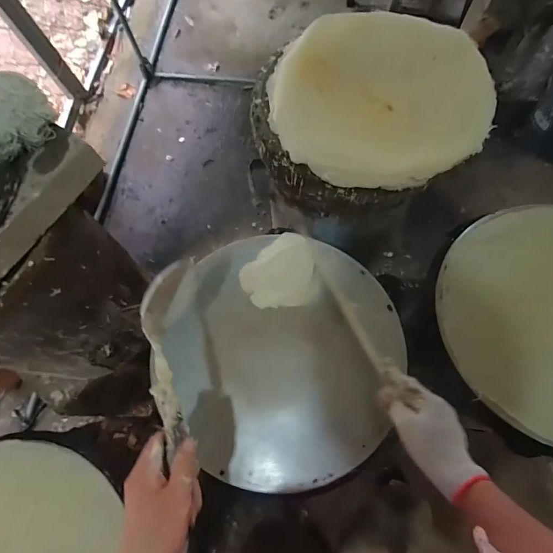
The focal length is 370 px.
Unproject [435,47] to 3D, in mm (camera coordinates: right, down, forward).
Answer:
(285, -411, 670)

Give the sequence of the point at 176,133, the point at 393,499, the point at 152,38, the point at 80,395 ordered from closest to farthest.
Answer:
the point at 393,499, the point at 80,395, the point at 176,133, the point at 152,38

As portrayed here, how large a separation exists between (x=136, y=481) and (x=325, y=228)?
61.7 cm

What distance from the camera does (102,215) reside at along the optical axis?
5.123 feet

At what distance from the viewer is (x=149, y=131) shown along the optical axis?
1.691 meters

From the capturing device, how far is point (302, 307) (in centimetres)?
59.6

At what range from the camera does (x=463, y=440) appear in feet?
1.475

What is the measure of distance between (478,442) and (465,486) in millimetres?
853

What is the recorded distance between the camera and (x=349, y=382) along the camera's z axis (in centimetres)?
55.3

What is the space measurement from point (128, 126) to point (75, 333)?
1293mm

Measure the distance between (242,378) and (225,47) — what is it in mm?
1824

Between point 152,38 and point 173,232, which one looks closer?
point 173,232

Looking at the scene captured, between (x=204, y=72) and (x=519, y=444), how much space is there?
1883 mm

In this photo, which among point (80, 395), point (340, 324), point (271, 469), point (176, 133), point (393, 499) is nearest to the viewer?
point (271, 469)

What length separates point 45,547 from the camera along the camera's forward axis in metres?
0.509

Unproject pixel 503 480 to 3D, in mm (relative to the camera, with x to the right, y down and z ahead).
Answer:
(655, 589, 1081)

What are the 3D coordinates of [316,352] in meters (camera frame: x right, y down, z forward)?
(0.063, 0.118, 0.578)

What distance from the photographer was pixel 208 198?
1581mm

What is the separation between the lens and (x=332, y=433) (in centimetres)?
53.7

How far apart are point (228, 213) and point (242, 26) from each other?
1048 mm

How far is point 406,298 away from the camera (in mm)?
1006

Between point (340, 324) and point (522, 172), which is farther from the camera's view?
point (522, 172)

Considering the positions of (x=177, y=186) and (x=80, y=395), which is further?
(x=177, y=186)
